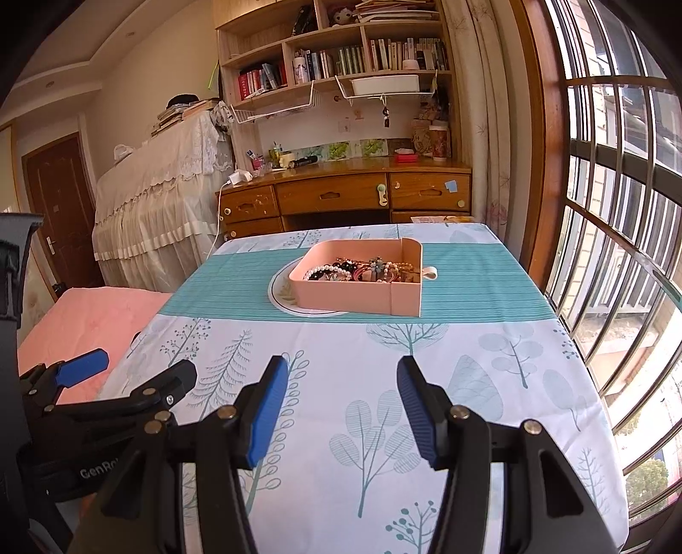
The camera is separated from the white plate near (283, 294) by 402 mm.
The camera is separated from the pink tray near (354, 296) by 327 mm.
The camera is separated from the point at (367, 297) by 322 mm.
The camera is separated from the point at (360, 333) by 307 mm.
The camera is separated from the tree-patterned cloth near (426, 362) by 257 mm.
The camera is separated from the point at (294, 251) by 532 mm.
